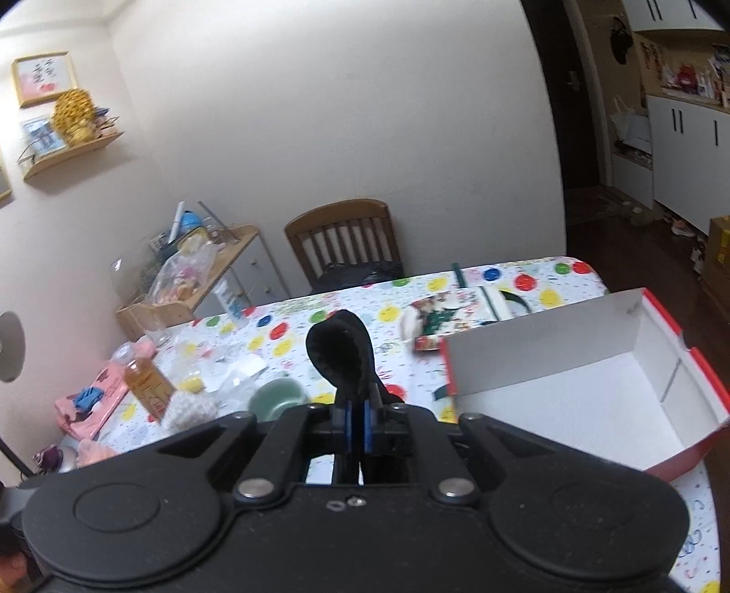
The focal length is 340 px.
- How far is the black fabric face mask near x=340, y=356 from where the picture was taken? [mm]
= 129
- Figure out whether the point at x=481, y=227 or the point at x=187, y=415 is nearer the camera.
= point at x=187, y=415
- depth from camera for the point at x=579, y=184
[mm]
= 2415
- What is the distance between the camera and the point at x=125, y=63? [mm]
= 944
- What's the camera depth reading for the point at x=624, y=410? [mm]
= 305
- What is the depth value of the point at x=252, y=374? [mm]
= 606
